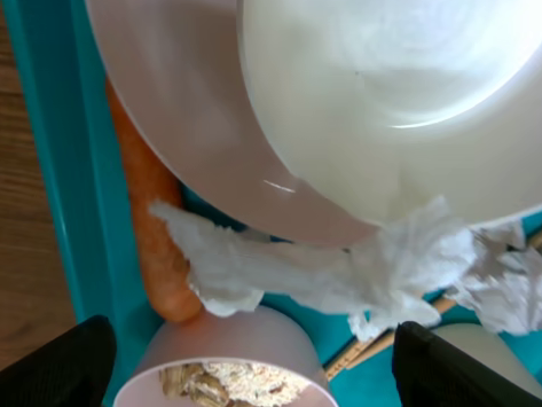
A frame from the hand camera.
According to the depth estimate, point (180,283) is 17 centimeters from the camera.
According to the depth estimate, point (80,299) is 19 centimeters from the camera.
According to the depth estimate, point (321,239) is 16 centimeters from the camera.
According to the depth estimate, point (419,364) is 8 centimeters from the camera.
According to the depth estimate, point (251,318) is 19 centimeters from the camera.
